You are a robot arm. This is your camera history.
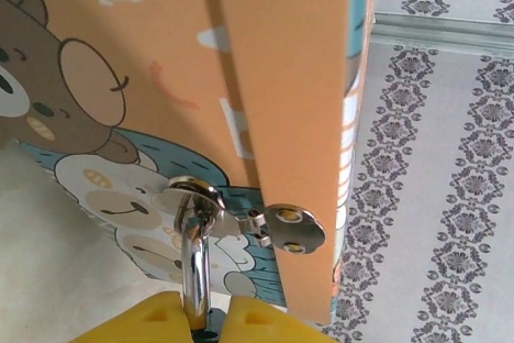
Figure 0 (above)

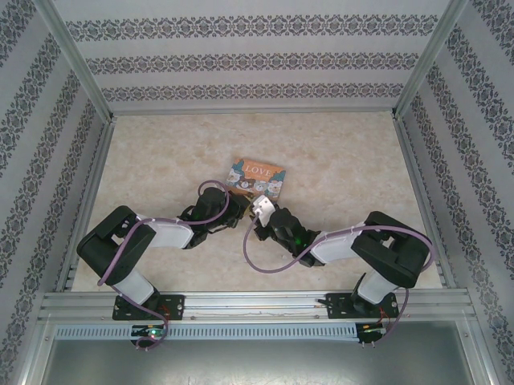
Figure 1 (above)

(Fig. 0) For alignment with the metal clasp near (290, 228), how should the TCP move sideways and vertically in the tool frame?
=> right: 16 mm and up: 25 mm
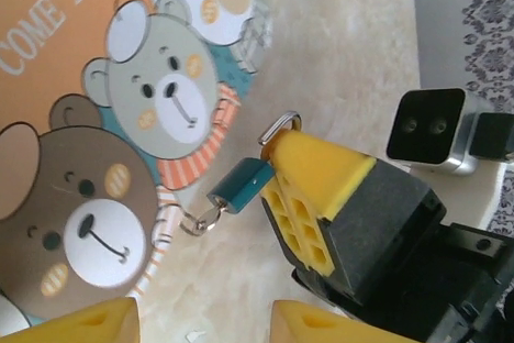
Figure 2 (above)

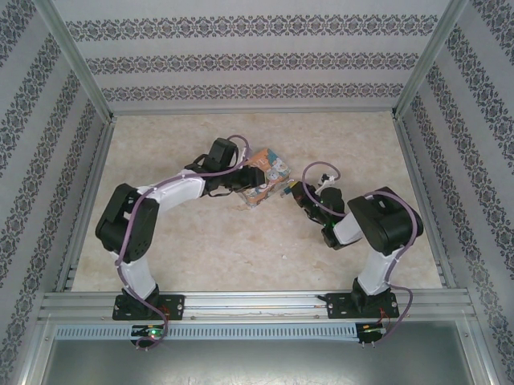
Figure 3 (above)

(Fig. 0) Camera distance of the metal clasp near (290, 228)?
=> ~81 mm
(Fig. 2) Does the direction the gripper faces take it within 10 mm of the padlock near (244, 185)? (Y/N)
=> N
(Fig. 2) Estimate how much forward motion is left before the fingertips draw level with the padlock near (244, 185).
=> ~90 mm
